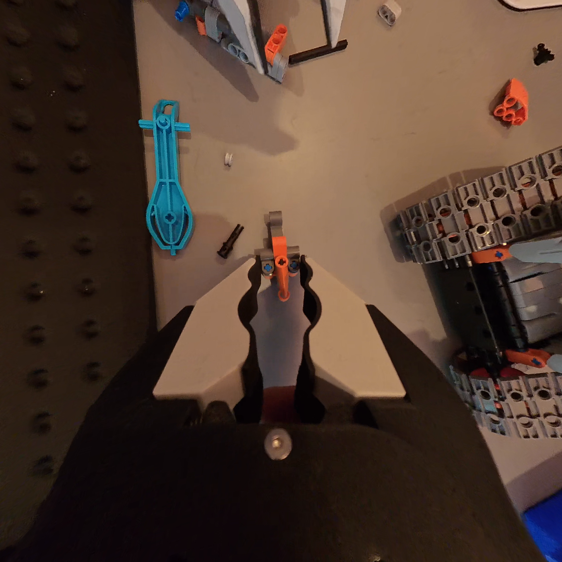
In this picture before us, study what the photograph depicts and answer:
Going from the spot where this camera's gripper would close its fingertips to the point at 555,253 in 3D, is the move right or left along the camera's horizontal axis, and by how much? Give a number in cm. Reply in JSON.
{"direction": "right", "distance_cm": 13.0}

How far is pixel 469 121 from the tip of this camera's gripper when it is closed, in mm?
196

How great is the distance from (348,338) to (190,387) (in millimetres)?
51

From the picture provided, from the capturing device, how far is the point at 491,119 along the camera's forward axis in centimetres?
19.6

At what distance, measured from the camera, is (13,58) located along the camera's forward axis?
4.72 inches

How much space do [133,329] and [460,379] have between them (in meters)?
0.21

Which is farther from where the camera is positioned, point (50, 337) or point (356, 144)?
point (356, 144)

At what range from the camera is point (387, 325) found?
8.5 cm

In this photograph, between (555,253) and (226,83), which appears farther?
(226,83)

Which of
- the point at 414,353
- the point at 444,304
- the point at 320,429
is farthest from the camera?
the point at 444,304

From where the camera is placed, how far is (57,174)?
0.401 ft

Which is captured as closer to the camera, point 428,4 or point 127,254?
point 127,254

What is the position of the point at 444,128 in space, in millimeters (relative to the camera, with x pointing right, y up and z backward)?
(131, 122, -188)

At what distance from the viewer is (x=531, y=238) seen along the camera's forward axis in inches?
4.88

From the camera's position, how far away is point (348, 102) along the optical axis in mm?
175

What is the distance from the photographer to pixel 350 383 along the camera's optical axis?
0.07 meters

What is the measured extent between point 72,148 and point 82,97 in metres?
0.03

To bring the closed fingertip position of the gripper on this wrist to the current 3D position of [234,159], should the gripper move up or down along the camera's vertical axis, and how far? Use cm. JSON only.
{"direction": "up", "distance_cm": 6.7}

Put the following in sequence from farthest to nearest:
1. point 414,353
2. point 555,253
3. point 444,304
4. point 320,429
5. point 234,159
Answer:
point 444,304 > point 234,159 > point 555,253 > point 414,353 > point 320,429

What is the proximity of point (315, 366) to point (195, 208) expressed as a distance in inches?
5.04

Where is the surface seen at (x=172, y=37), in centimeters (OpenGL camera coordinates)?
(-7.1, 16.0, -15.4)

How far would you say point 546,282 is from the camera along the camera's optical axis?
13.7 cm

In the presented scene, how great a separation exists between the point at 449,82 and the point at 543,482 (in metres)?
0.33

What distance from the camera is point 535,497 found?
189 millimetres

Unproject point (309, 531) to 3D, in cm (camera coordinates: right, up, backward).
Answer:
(0.5, -4.1, -3.9)

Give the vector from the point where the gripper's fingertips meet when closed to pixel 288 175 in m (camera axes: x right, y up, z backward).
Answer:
(0.005, 0.059, -0.013)

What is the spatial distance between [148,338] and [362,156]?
0.19m
